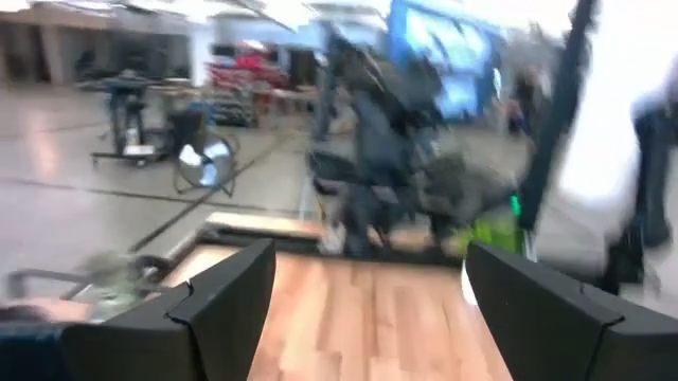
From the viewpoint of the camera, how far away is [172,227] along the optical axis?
2.340m

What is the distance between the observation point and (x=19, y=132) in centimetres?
385.7

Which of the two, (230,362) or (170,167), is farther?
(170,167)

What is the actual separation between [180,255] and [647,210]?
0.925m

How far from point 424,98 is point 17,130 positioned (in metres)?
5.114

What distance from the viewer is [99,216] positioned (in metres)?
2.398

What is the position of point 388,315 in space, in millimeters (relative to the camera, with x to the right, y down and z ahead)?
(75, 198, 553)

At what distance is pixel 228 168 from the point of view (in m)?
3.404

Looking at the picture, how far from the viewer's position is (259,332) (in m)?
0.092

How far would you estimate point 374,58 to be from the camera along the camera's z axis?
462 millimetres

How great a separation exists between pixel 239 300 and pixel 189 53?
14.399 feet

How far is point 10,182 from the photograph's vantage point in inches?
107.94

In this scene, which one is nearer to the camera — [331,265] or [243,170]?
[331,265]

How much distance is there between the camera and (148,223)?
236.2 cm

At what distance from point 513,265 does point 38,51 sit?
5.943 m

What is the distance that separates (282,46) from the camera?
3.829 metres

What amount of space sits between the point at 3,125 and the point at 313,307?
5265mm

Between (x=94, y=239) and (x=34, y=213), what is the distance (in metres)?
0.637

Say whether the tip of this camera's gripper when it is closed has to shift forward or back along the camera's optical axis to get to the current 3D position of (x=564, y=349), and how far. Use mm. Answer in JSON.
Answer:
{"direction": "back", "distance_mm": 43}

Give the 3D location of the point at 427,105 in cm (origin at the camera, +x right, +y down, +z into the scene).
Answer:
(10.8, -11.1, 43.2)

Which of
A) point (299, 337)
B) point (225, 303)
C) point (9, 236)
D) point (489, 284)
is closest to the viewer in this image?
point (225, 303)

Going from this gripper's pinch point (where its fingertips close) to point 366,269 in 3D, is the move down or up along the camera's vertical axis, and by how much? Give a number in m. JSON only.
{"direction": "down", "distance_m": 0.128}

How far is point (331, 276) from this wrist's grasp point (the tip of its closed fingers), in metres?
0.546

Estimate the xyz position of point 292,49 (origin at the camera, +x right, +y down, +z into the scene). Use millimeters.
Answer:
(-553, -1627, 3856)

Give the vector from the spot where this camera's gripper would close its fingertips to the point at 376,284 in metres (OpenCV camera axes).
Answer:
(0.053, 0.146, 0.516)

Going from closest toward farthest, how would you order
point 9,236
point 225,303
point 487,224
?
1. point 225,303
2. point 487,224
3. point 9,236

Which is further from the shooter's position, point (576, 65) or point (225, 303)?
point (576, 65)
